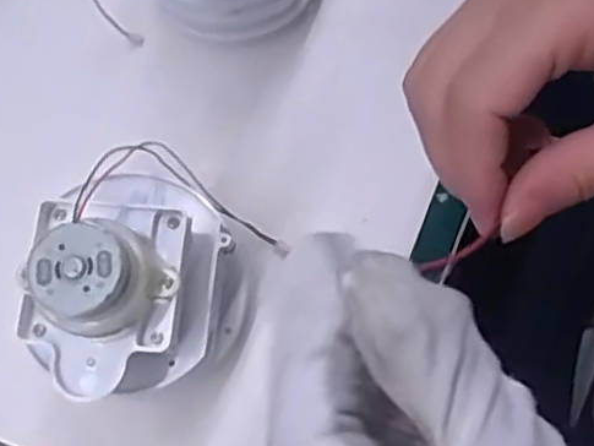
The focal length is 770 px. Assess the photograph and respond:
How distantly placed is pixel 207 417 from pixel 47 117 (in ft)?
0.429

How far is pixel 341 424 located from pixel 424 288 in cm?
3.0

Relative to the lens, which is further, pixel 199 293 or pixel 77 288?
pixel 199 293

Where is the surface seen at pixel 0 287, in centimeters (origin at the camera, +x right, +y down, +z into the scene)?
(-10.7, 2.2, 29.7)

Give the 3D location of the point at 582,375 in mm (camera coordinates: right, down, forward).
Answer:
(145, 77, 388)

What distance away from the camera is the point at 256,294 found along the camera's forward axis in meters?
0.285

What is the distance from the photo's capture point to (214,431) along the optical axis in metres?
0.274

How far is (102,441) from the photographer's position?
10.95 inches

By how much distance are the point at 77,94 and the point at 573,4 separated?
203 millimetres

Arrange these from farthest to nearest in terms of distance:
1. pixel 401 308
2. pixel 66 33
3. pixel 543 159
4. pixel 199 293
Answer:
pixel 66 33, pixel 199 293, pixel 543 159, pixel 401 308

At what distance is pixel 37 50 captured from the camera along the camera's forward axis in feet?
1.011

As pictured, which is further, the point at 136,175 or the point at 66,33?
the point at 66,33

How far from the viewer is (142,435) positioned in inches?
10.89

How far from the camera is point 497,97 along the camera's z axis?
18.1 cm

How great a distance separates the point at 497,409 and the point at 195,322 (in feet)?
0.382

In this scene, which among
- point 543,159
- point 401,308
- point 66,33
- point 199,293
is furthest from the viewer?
point 66,33

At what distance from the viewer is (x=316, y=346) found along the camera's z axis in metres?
0.153

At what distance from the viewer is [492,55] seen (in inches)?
7.20

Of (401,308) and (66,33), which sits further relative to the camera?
(66,33)

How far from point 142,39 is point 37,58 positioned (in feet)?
0.133

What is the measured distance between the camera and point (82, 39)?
0.307 metres

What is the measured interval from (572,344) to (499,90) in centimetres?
26.0

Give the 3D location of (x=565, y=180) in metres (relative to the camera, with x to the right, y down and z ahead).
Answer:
(0.070, -0.011, 0.195)
